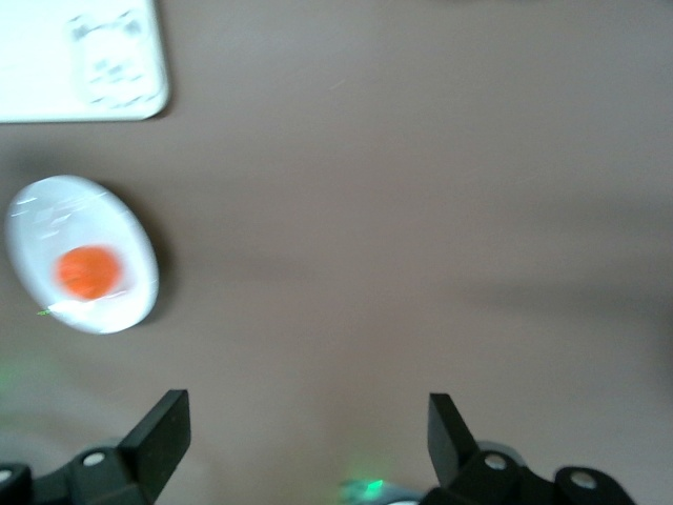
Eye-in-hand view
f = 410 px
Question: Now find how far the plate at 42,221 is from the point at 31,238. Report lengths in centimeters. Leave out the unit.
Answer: 3.8

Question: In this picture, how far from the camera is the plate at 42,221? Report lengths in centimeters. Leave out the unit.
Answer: 56.6

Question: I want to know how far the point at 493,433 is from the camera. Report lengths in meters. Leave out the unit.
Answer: 0.522

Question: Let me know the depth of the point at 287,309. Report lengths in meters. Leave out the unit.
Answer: 0.540

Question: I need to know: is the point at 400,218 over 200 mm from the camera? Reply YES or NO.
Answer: YES

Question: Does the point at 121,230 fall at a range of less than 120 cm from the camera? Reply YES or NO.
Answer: YES

